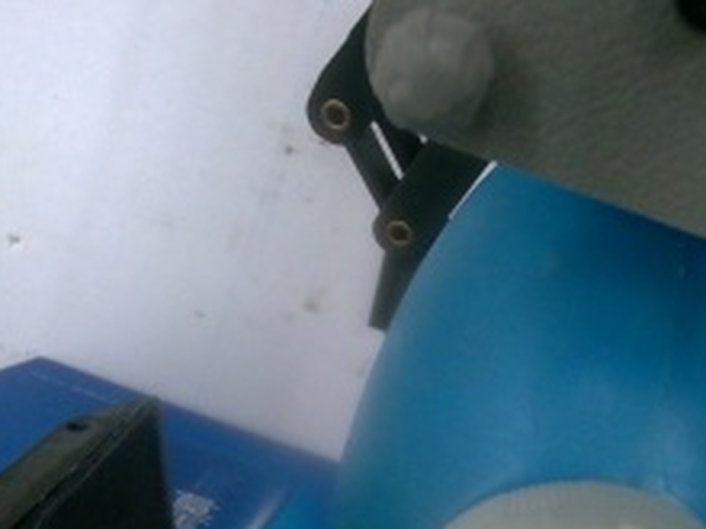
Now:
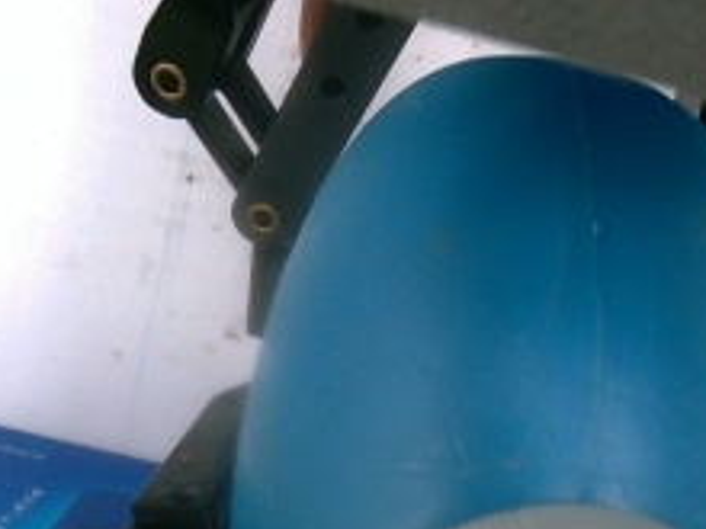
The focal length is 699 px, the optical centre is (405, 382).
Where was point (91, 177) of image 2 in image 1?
[195, 142]
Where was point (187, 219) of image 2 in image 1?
[281, 190]
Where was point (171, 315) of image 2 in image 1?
[255, 282]
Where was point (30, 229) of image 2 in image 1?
[133, 186]
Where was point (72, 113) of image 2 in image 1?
[185, 79]
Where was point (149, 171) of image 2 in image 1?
[250, 141]
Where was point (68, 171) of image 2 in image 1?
[175, 134]
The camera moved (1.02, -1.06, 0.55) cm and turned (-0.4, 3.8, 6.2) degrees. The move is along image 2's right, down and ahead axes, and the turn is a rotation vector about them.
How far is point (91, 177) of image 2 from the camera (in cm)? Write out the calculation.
Match in image 1: (195, 142)
Lens distortion: small
Without the rotation = (195, 142) rotated by (0.4, -3.8, -6.2) degrees = (117, 158)
Shift in x = 117 - 91 = 26 px
Pixels from centre = 117 - 405 = -288 px
Depth = (focal length * move right - pixels from centre * move ahead) / shift = (699 * 1.02 - (-288) * 0.55) / 26 = (712.98 - (-158.4)) / 26 = 871.38 / 26 = 33.5 cm
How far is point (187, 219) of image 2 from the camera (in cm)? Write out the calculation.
Match in image 1: (281, 190)
Lens distortion: small
Without the rotation = (281, 190) rotated by (0.4, -3.8, -6.2) degrees = (212, 199)
Shift in x = 212 - 187 = 25 px
Pixels from centre = 212 - 405 = -193 px
Depth = (focal length * move right - pixels from centre * move ahead) / shift = (699 * 1.02 - (-193) * 0.55) / 25 = (712.98 - (-106.15)) / 25 = 819.13 / 25 = 32.8 cm
